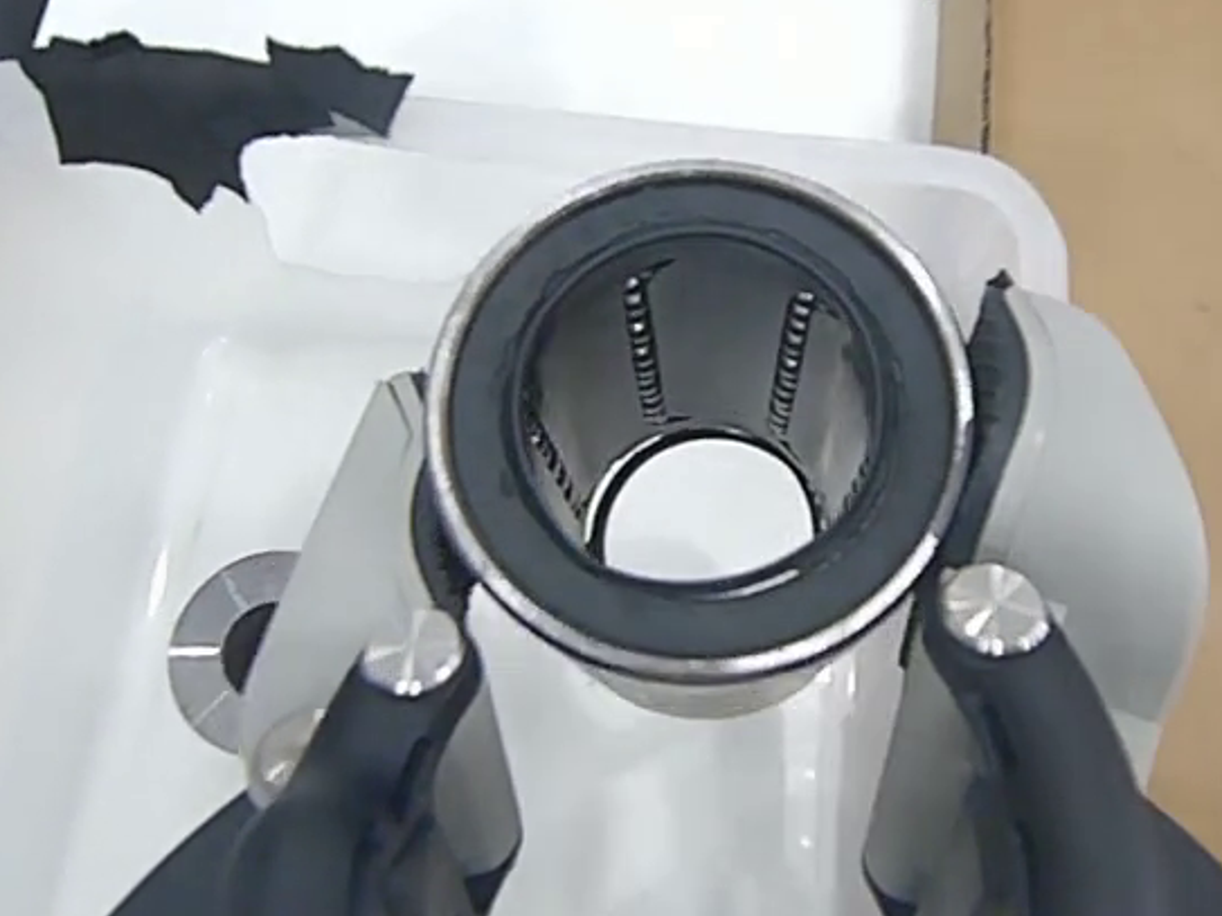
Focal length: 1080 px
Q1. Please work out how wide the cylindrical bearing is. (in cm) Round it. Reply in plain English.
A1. Roughly 5 cm.

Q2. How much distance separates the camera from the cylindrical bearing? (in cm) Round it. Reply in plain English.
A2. The depth is 10 cm.

